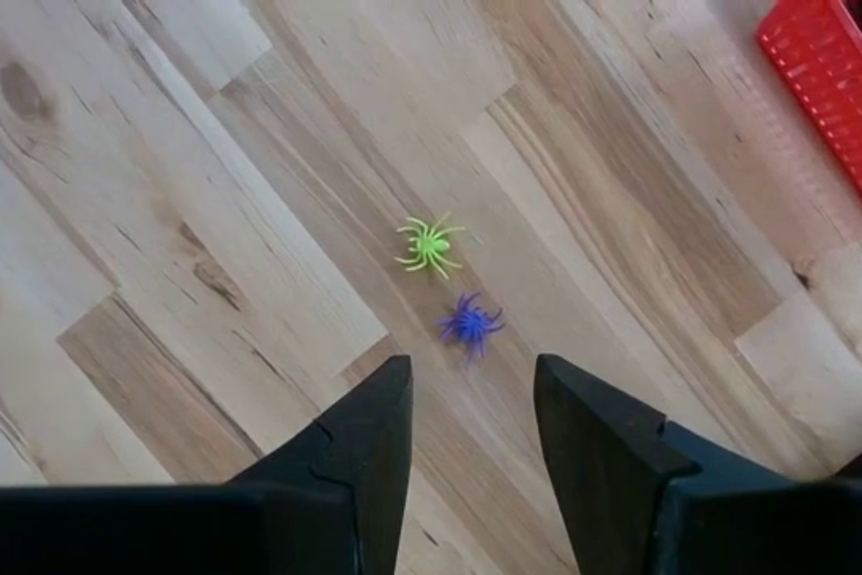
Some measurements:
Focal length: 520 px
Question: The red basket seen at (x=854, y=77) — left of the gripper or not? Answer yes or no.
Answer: No.

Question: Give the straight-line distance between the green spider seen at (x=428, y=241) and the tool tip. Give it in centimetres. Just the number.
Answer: 15.4

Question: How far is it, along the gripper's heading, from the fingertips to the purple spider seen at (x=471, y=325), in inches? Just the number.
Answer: 5.5

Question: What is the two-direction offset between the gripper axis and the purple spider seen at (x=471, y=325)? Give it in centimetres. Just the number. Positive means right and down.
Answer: [0.9, 5.2]

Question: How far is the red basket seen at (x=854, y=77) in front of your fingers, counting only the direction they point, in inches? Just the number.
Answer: 5.3

